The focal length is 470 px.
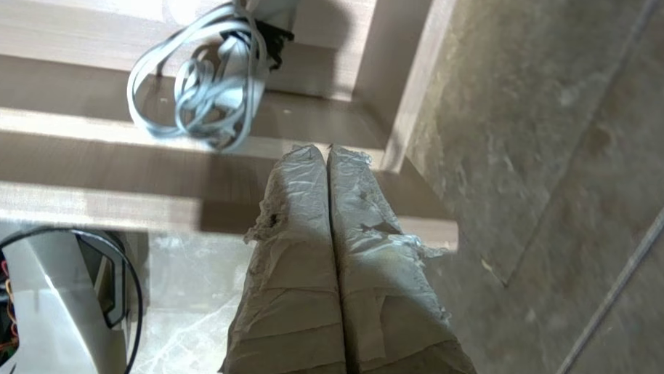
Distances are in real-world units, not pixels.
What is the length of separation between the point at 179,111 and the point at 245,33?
0.077 metres

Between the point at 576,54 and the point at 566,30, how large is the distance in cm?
2.5

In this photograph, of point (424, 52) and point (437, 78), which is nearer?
point (424, 52)

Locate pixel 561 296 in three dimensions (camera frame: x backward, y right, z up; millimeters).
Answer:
(-370, 172, -83)

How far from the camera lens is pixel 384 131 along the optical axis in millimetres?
414

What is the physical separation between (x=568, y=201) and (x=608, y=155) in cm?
4.6

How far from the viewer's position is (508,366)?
0.419 meters

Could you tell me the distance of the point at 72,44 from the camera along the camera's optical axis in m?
0.409

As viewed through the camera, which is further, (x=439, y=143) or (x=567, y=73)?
(x=439, y=143)

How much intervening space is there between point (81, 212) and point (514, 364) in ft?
1.207

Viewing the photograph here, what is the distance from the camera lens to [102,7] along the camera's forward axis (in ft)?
1.314

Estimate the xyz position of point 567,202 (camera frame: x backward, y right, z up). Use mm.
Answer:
(-375, 178, -12)

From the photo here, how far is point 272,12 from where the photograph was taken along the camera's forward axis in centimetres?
33.7

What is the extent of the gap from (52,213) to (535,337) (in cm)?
37.5

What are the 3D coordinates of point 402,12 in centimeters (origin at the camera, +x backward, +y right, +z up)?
(-39.9, 5.8, 14.7)

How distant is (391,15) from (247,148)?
178 millimetres

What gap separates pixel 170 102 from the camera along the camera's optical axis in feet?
1.268

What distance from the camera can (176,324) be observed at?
3.121 feet

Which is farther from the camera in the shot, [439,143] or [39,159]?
[439,143]

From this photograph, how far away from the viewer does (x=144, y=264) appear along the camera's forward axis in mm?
858

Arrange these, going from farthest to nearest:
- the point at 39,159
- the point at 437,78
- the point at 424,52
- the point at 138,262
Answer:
the point at 138,262
the point at 437,78
the point at 424,52
the point at 39,159

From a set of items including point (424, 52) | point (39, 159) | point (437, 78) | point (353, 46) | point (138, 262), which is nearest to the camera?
point (39, 159)

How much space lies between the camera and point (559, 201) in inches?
15.08
